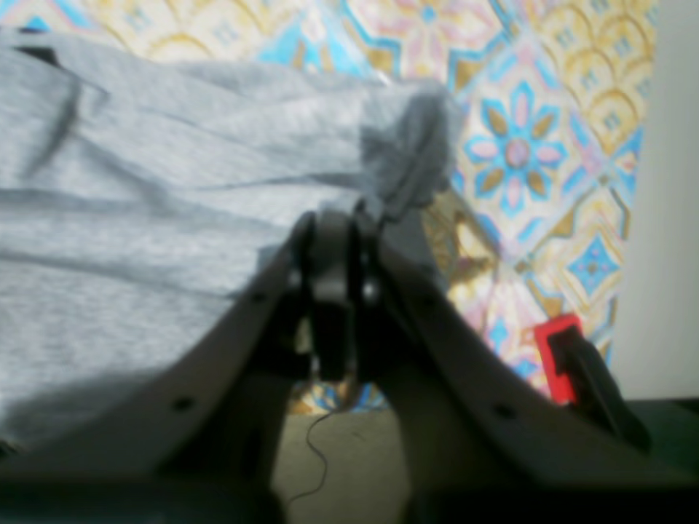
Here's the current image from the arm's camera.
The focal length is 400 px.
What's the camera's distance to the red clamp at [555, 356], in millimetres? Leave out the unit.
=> 253
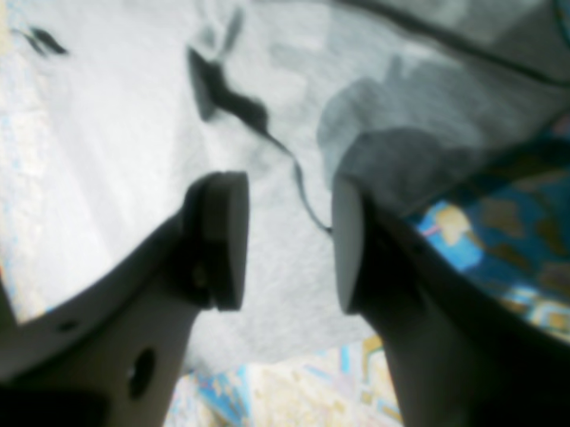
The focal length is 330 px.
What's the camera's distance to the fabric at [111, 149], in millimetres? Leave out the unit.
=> 320
